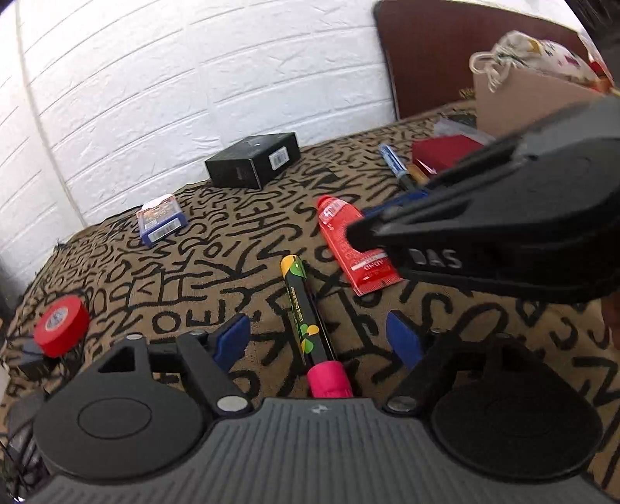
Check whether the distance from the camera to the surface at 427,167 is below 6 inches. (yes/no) no
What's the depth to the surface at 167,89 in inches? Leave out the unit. 13.9
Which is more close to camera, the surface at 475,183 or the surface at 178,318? surface at 475,183
